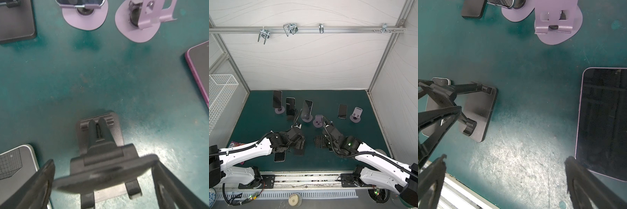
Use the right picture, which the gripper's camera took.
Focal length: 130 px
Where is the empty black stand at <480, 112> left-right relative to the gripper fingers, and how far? left: 0.051 metres
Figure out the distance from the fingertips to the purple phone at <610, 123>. 0.179 metres
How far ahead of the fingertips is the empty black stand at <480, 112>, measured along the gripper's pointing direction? 0.169 metres
